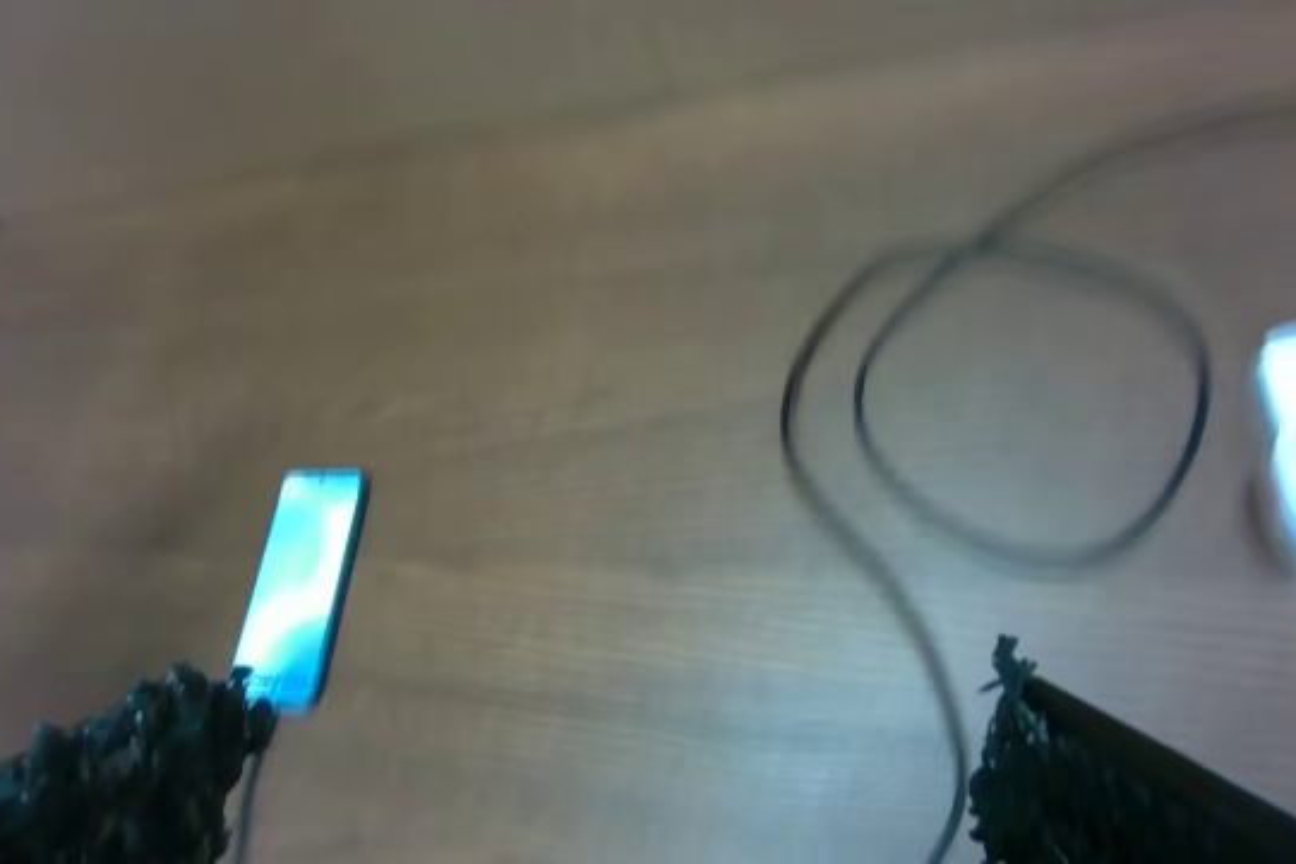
Q1. Quick question, how long is the phone located at (320,512)?
A1. ~6.3 inches

